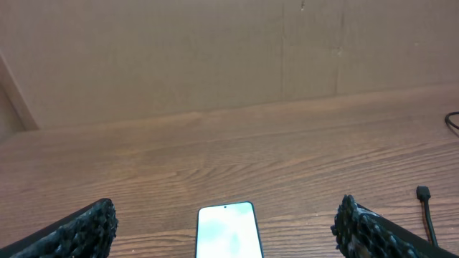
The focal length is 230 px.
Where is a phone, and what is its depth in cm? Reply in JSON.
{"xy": [226, 235], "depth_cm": 28.0}
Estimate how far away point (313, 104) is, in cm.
59.1
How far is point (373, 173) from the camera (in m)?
0.353
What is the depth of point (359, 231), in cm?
8.3
